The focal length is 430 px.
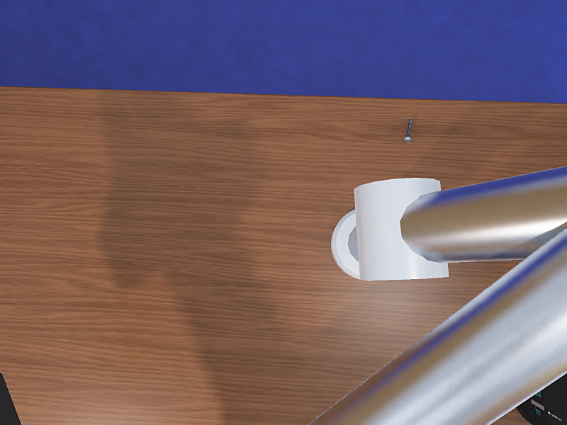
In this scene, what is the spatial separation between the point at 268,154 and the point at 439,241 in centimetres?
28.8

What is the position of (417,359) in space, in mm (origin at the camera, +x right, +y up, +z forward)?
(61, -68, 197)

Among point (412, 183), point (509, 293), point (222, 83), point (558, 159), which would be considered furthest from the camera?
point (222, 83)

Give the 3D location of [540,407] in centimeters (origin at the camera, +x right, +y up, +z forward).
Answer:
(23.6, -17.9, 39.3)

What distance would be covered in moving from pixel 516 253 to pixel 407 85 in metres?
1.227

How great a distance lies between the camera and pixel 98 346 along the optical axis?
1.596 ft

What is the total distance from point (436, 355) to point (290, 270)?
299 millimetres

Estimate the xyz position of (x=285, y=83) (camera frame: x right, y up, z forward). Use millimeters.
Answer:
(8, 411, 1369)

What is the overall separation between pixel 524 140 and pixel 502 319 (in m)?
0.379

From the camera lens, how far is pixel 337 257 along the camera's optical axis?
0.451m

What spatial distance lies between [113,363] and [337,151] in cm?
35.2

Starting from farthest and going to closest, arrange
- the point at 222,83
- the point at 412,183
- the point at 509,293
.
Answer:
the point at 222,83
the point at 412,183
the point at 509,293

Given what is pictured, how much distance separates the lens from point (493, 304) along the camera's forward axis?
186mm

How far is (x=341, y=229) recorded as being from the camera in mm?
452

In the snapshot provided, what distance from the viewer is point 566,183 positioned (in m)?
0.198

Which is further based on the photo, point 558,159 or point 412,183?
point 558,159

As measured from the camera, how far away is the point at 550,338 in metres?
0.171

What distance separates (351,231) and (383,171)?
91 mm

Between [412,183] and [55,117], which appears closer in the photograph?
[412,183]

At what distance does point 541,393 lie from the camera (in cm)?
39.4

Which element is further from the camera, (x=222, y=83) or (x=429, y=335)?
(x=222, y=83)

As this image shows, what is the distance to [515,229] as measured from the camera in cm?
21.5

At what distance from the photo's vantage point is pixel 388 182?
0.279 m
